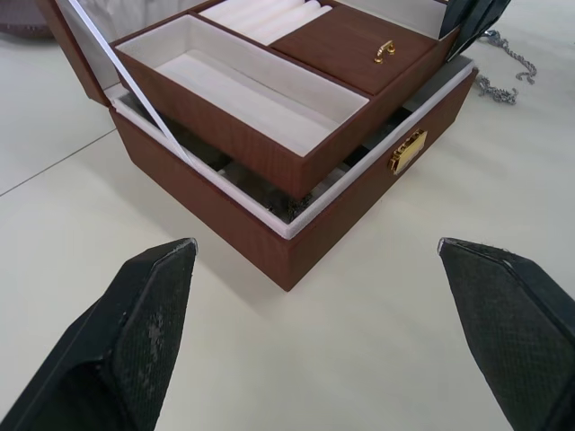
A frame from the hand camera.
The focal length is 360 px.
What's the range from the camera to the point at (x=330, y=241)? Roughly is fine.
It's about 22 cm away.
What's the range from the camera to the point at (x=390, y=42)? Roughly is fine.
It's about 24 cm away.
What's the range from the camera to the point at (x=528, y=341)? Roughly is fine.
It's about 7 cm away.
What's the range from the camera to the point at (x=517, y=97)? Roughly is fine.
It's about 35 cm away.
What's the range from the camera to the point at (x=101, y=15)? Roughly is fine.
It's about 23 cm away.
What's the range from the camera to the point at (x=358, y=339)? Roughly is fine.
It's about 20 cm away.
